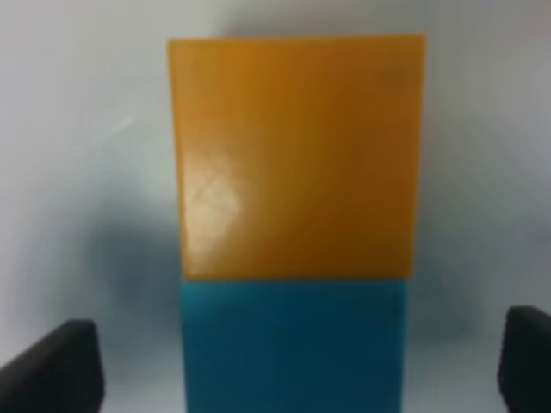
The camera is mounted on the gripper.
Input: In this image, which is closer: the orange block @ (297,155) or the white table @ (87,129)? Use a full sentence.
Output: Comparing the orange block @ (297,155) and the white table @ (87,129), the smaller distance from the camera belongs to the orange block.
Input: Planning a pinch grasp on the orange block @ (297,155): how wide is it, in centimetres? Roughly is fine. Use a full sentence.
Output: The real-world width of the orange block @ (297,155) is close to 4 cm.
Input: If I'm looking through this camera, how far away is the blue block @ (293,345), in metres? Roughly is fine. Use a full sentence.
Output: The blue block @ (293,345) has a depth from the camera of 0.10 m.
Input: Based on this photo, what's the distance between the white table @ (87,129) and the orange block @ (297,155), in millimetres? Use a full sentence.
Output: The segment joining the white table @ (87,129) and the orange block @ (297,155) has a length of 62 mm.
